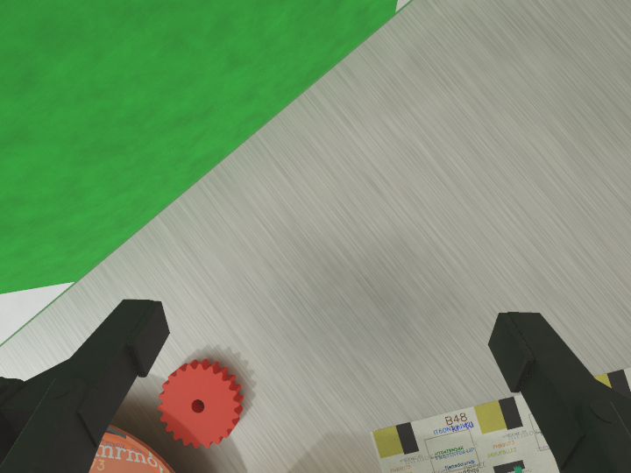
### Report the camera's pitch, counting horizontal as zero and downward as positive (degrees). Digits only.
84

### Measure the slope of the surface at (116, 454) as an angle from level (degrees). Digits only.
0

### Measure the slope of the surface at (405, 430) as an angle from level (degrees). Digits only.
0

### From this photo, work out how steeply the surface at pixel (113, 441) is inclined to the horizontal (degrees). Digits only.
26

